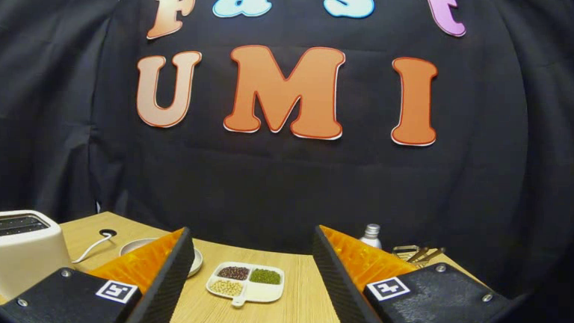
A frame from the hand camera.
Does the surface at (282, 164) appear closer to the camera than the surface at (89, 244) in this picture? (Y/N)
Answer:
N
What's the spatial distance between the surface at (287, 95) and the white divided dish seen at (247, 283)? Use centimeters. Answer in a sentence.
Answer:
Measured point to point, the surface at (287, 95) and the white divided dish seen at (247, 283) are 59.1 centimeters apart.
Quick one: depth of the white divided dish seen at (247, 283)? Use centimeters. Answer in a sentence.
Answer:
In camera coordinates, the white divided dish seen at (247, 283) has a depth of 46.4 centimeters.
What's the depth of the surface at (439, 101) in this frame? Use centimeters. Answer in a sentence.
Answer:
The estimated depth of the surface at (439, 101) from the camera is 63.2 centimeters.
Measure the straight-line distance from the small bottle seen at (371, 235) to the surface at (235, 200). Use centimeters. Answer in a sentence.
Answer:
In the real scene, the small bottle seen at (371, 235) and the surface at (235, 200) are separated by 47.5 centimeters, point to point.
What's the depth of the small bottle seen at (371, 235) in this frame? Use centimeters. Answer in a sentence.
Answer:
In this image, the depth of the small bottle seen at (371, 235) is roughly 44.2 centimeters.
Checking: how far is the surface at (71, 99) from my camera right now? Use centimeters. Answer in a sentence.
Answer:
The z-distance from the camera to the surface at (71, 99) is 74.5 centimeters.
